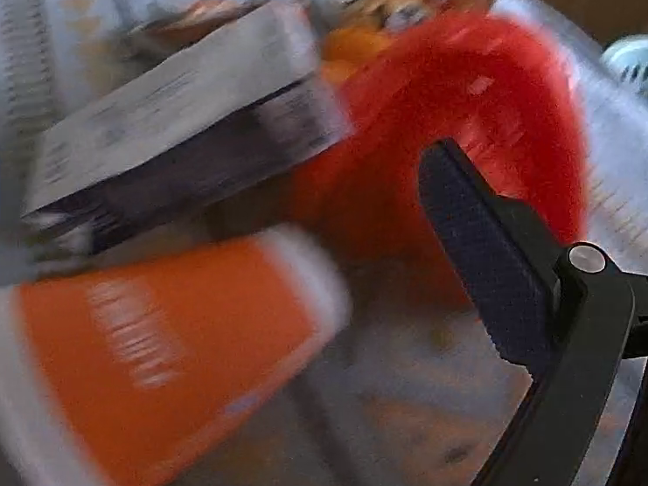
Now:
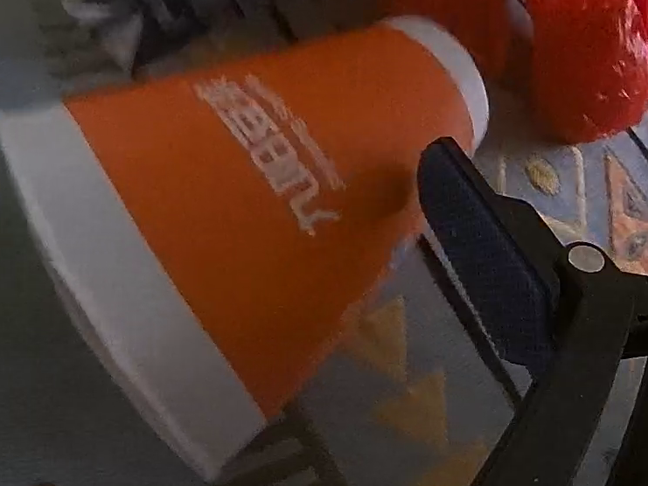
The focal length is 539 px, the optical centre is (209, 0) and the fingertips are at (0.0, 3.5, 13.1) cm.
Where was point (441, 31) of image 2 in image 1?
[304, 242]
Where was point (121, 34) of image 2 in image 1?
[72, 234]
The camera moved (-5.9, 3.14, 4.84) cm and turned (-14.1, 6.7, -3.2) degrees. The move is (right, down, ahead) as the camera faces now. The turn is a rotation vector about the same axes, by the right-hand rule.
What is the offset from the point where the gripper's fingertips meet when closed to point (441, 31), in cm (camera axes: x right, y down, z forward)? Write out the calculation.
Match in image 1: (304, 242)
Lens distortion: noticeable, but triangulation still works here
Corrected for the turn = (304, 242) rotated by (14.1, -6.7, 3.2) degrees = (226, 97)
Parallax in x = 226 − 441 = -215 px
Pixels from centre = 226 − 209 = 17 px
Depth = (focal length × move right − pixels from centre × move ahead) ÷ parallax = (539 × (-5.9) − 17 × 4.84) ÷ (-215) = (-3180.1 − 82.28) ÷ (-215) = -3262.38 ÷ (-215) = 15.2 cm
Right of the camera ≈ 7.0 cm
Down from the camera ≈ 0.9 cm
From the fingertips = (right, down, depth) − fingertips = (7.0, 0.9, 15.2) − (0.0, 3.5, 13.1) = (7.0, -2.6, 2.1) cm
Is that point where the fingertips would close? no
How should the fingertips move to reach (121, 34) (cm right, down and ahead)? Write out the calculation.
Match in image 1: (72, 234)
Lens distortion: too large to triangulate
Depth ≈ 17.0 cm
Right of the camera = (x − centre x) × depth ÷ focal length = (121 − 209) × 17.0 ÷ 539 = -2.8 cm
Down from the camera = (y − centre y) × depth ÷ focal length = (34 − 0) × 17.0 ÷ 539 = 1.1 cm
From the fingertips = (right, down, depth) − fingertips = (-2.8, 1.1, 17.0) − (0.0, 3.5, 13.1) = (-2.8, -2.4, 3.9) cm
Is that point where the fingertips would close? no
